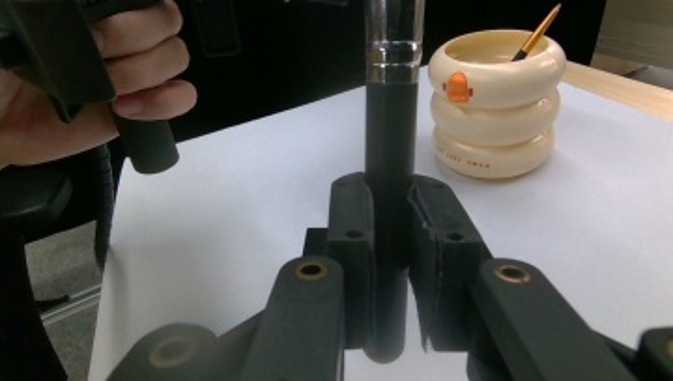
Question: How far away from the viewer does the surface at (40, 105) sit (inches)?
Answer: roughly 8 in

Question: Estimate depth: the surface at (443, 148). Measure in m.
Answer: roughly 0.34 m

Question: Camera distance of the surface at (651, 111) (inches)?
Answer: roughly 16 in

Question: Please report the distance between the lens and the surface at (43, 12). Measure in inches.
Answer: roughly 3 in

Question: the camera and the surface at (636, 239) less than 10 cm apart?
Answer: no

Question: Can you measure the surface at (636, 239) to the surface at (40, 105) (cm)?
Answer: roughly 35 cm

